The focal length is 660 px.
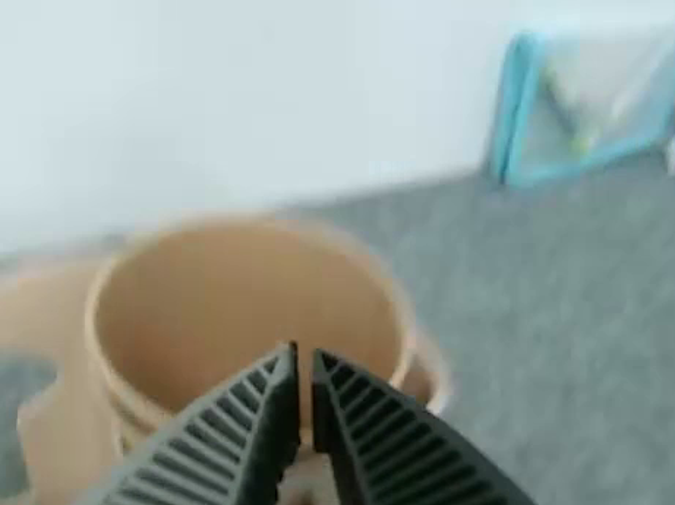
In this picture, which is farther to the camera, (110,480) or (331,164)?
(331,164)

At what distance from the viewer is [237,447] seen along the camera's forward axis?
3.91 inches

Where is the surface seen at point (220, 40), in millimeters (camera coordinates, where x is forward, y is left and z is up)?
(396, 69, 125)

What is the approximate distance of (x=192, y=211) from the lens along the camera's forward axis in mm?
462

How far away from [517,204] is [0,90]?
1.131ft

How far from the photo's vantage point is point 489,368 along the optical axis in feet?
1.224

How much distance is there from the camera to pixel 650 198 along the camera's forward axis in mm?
522

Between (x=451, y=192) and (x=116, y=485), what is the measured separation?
432mm

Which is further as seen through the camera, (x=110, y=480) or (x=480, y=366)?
(x=480, y=366)

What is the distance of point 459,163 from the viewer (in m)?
0.553

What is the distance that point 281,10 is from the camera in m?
0.402

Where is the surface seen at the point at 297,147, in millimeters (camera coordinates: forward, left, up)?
(469, 28, 74)

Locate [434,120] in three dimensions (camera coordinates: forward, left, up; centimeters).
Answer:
(51.3, -7.5, 10.3)

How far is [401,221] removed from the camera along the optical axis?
467 mm

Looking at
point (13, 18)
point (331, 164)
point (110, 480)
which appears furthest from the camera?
point (331, 164)

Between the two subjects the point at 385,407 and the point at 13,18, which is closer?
the point at 385,407

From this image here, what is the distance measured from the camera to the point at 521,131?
0.530m

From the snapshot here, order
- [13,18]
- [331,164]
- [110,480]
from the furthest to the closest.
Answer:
1. [331,164]
2. [13,18]
3. [110,480]

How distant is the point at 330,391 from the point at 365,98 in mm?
381

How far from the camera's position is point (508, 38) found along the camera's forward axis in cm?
49.9

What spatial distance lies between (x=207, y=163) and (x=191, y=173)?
1.2 centimetres

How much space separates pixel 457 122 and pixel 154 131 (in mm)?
238

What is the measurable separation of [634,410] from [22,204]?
0.372 meters
